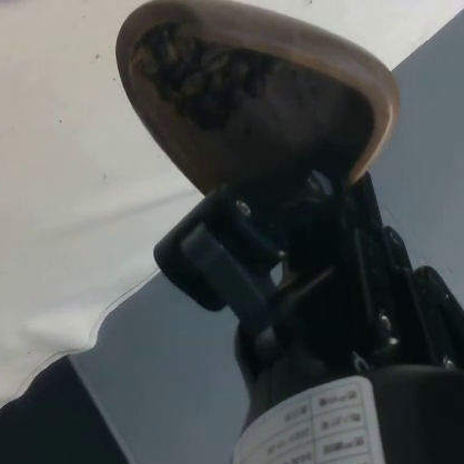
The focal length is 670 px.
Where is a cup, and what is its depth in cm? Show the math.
Pixel: (259, 94)
Edges: (128, 97), (399, 97)
Size in the image = 399 - 128 = 271 px
Physical size ≈ 8.1 cm
Distance = focal length * physical size / size in the image = 670 * 8.1 / 271 = 20.0 cm
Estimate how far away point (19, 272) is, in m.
0.63
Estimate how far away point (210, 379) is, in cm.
134.2
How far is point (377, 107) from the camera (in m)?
0.20
